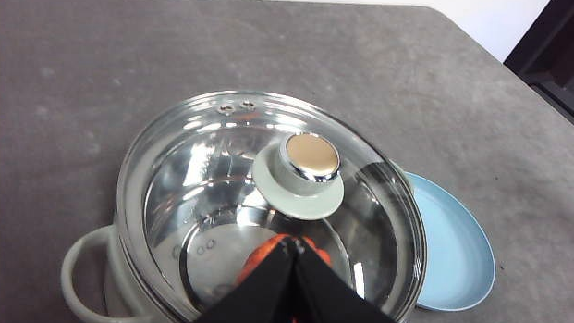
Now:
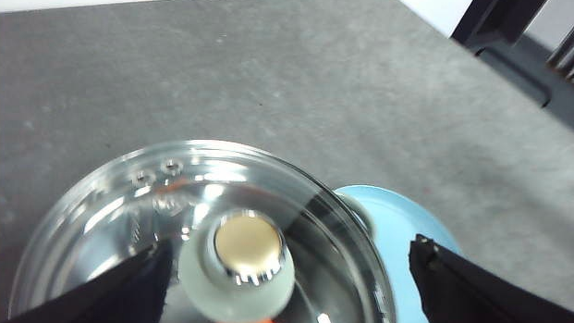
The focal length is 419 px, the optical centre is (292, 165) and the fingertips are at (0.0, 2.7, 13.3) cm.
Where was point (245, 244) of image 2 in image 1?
[310, 155]
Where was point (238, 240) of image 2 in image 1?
[304, 150]
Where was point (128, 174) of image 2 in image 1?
[214, 103]
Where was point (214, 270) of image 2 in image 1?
[284, 169]
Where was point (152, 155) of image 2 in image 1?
[234, 95]
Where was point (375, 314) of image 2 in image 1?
[408, 248]
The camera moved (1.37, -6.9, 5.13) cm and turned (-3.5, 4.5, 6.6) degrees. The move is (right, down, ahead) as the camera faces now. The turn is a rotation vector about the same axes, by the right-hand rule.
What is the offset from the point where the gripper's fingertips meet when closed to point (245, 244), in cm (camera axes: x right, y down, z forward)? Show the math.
Match in image 1: (310, 155)
Lens distortion: small
With the camera's turn undone = (310, 155) rotated by (3.5, -4.5, -6.6) degrees = (274, 129)
Parallax in y = 129 - 244 = -115 px
Pixels from centre = 129 - 165 = -36 px
Depth = (focal length × move down - pixels from centre × move ahead) / parallax = (419 × (-6.9) - (-36) × 5.13) / (-115) = (-2891.1 - (-184.68)) / (-115) = -2706.42 / (-115) = 23.5 cm
Right of the camera = (x - centre x) × depth / focal length = (245 - 292) × 23.5 / 419 = -2.6 cm
Down from the camera = (y - centre y) × depth / focal length = (244 - 165) × 23.5 / 419 = 4.4 cm
Offset = (right, down, depth) - fingertips = (-2.6, 4.4, 23.5) - (0.0, 2.7, 13.3) = (-2.6, 1.7, 10.2) cm
Would closing now pinch that exact spot? no
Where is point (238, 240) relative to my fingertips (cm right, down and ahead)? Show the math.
Match in image 1: (304, 150)
Lens distortion: small
With the camera's turn undone = (304, 150) rotated by (3.5, -4.5, -6.6) degrees = (268, 125)
Parallax in y = 125 - 240 = -115 px
Pixels from centre = 125 - 165 = -40 px
Depth = (focal length × move down - pixels from centre × move ahead) / parallax = (419 × (-6.9) - (-40) × 5.13) / (-115) = (-2891.1 - (-205.2)) / (-115) = -2685.9 / (-115) = 23.4 cm
Right of the camera = (x - centre x) × depth / focal length = (238 - 292) × 23.4 / 419 = -3.0 cm
Down from the camera = (y - centre y) × depth / focal length = (240 - 165) × 23.4 / 419 = 4.2 cm
Offset = (right, down, depth) - fingertips = (-3.0, 4.2, 23.4) - (0.0, 2.7, 13.3) = (-3.0, 1.5, 10.1) cm
Would closing now pinch that exact spot? no
